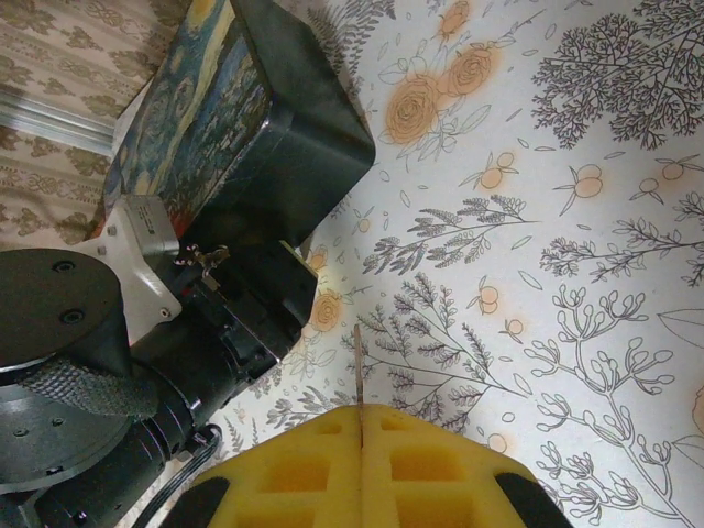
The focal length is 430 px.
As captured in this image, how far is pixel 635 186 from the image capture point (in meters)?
0.17

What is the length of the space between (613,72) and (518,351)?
0.430ft

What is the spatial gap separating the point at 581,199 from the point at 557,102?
0.165 ft

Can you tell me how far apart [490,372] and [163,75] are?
32.8 centimetres

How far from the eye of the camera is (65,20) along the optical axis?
0.55 m

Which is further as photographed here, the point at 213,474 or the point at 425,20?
the point at 425,20

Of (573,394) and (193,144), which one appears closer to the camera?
(573,394)

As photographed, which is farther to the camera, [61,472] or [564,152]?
[564,152]

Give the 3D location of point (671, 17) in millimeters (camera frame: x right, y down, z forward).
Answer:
(130, -101, 175)

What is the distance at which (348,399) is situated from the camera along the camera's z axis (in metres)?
0.27

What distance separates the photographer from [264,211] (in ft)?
0.91

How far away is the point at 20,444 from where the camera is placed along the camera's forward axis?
4.95 inches

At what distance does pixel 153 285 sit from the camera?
22.4 centimetres

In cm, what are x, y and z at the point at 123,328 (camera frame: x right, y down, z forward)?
(-7.7, 2.1, 14.2)

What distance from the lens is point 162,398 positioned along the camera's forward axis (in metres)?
0.19

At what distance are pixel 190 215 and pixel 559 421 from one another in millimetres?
230

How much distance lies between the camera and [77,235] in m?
0.75

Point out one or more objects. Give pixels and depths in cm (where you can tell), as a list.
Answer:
- tin [254, 121]: 22.8 cm
- key [359, 369]
